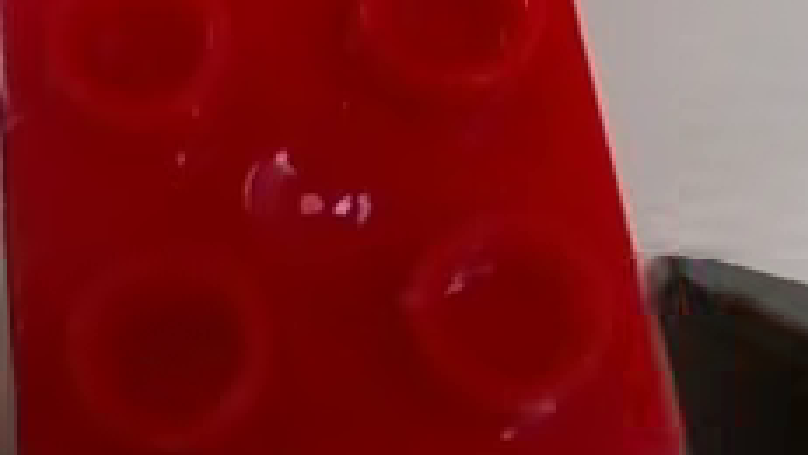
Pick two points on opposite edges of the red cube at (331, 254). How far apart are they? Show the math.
Actual size ≈ 3.4 cm
Edge pixels: (9, 290), (628, 221)
Size in pixels = √((628 - 9)² + (290 - 221)²) = 623 px
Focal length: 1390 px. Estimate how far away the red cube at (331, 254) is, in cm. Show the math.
Depth = focal length · actual size / size in pixels = 1390 · 3.4 / 623 = 7.6 cm
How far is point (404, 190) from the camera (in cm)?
7.7
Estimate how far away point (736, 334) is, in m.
0.088
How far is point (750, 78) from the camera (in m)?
0.111
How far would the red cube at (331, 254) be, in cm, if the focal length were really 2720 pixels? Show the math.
Depth = focal length · actual size / size in pixels = 2720 · 3.4 / 623 = 14.8 cm
